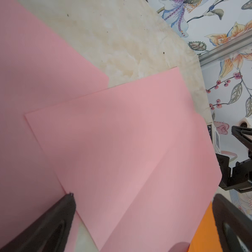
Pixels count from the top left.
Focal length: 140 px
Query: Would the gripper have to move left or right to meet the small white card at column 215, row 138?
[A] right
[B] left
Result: A
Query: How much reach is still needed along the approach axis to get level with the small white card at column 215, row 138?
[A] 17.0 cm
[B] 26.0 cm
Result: B
